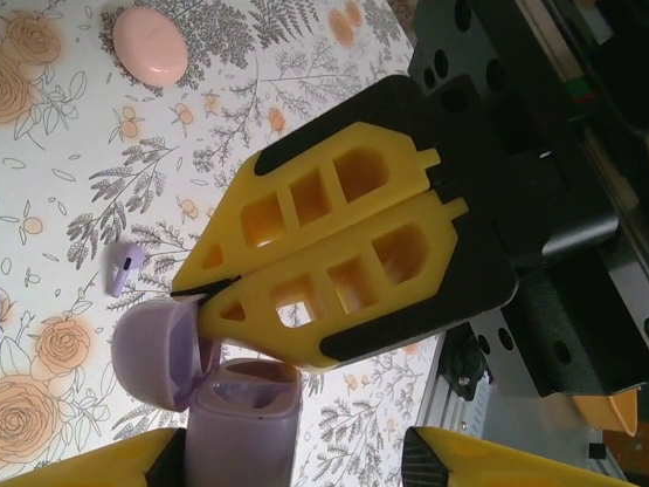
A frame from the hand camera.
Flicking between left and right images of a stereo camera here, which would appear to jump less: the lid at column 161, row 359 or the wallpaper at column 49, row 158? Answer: The wallpaper.
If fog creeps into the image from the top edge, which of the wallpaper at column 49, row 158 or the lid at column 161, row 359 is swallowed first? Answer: The wallpaper.
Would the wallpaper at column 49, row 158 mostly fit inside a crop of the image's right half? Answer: No.
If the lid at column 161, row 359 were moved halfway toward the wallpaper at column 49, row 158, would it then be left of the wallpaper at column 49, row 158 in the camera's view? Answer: No.
